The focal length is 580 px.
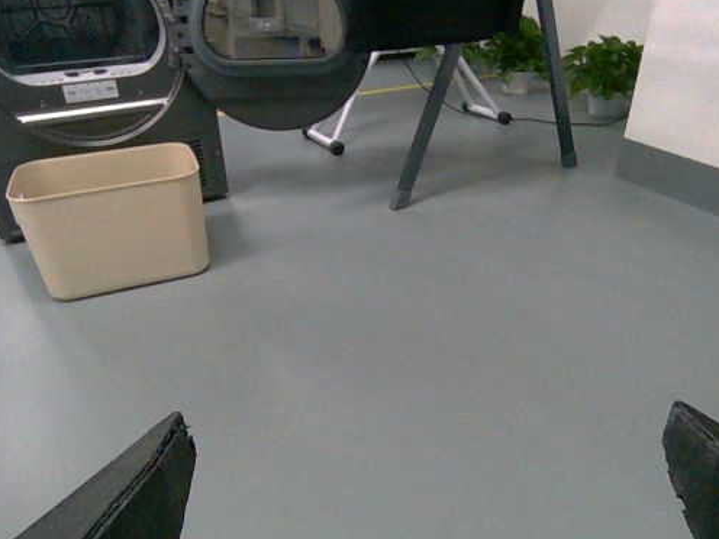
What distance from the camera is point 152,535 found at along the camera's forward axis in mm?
84

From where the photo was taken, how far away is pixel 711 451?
0.09 meters

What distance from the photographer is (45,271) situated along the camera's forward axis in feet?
3.81

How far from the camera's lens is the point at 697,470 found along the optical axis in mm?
88

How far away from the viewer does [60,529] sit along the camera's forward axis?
70 mm
